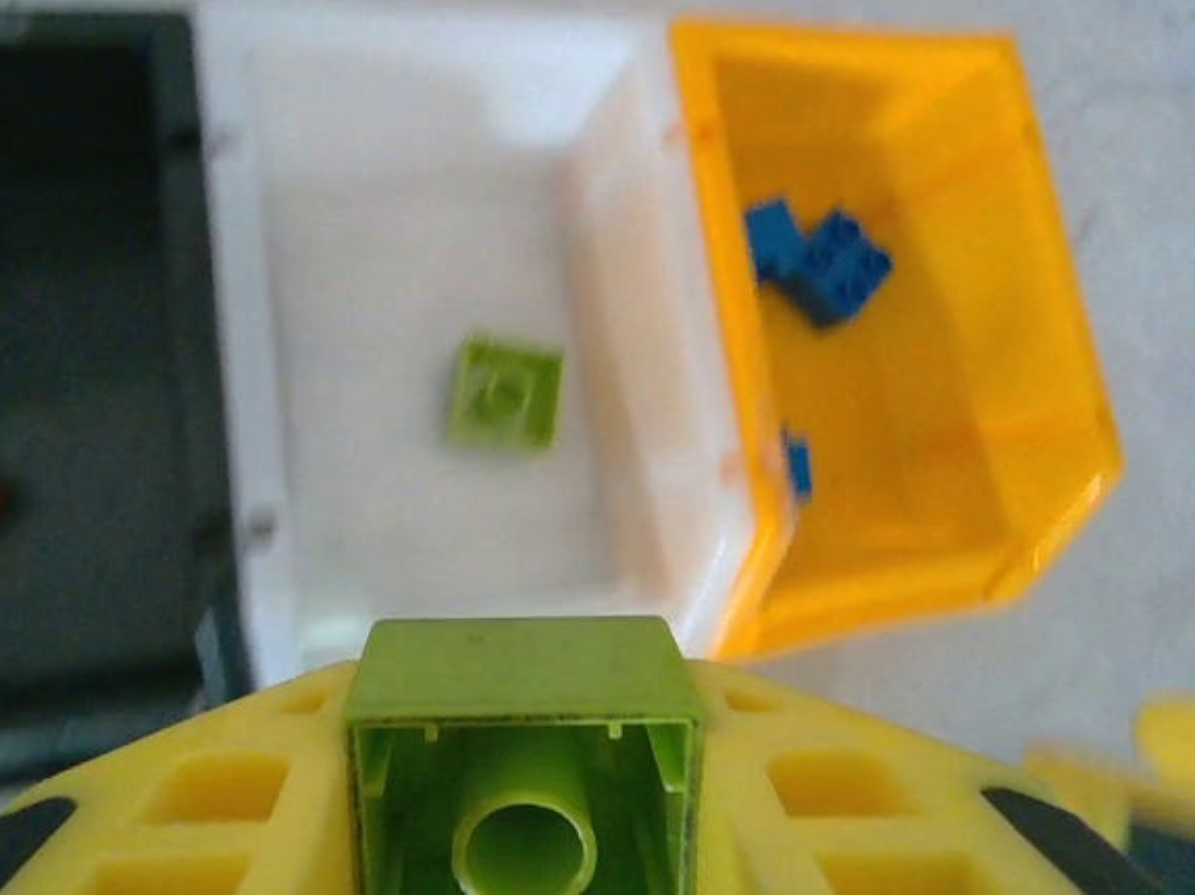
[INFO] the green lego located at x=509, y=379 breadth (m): 0.031
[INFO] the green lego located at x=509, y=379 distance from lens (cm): 25.0
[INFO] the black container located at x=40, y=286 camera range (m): 0.242
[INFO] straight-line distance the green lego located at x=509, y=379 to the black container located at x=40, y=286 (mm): 143
